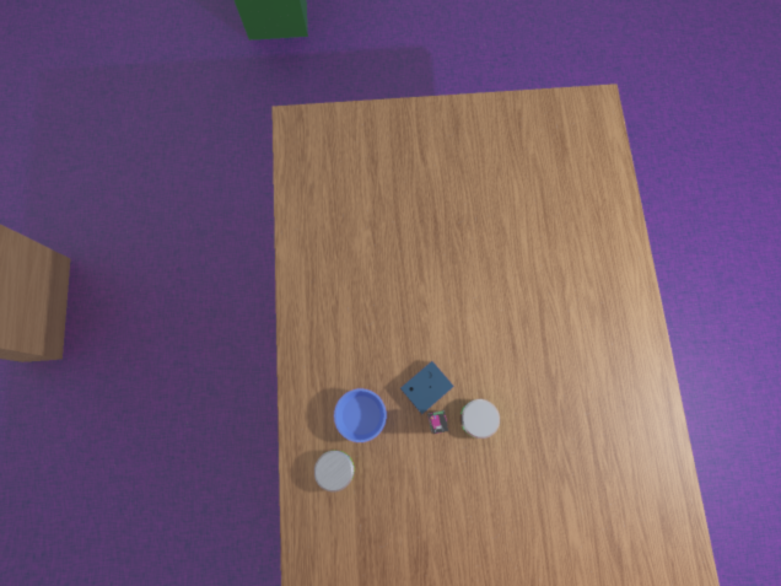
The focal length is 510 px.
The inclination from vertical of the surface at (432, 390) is 89°.
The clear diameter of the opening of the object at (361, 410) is 11cm.
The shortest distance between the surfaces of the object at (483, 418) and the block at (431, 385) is 5cm.
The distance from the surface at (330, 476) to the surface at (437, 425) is 26cm.
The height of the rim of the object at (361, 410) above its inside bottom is 3cm.
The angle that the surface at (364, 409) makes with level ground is 0°.
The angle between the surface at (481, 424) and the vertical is 90°.
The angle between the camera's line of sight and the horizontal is 76°.
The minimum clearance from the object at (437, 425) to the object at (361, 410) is 9cm.
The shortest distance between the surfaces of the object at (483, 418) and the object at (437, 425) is 4cm.
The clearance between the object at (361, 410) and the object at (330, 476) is 3cm.
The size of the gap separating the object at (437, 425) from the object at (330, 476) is 19cm.
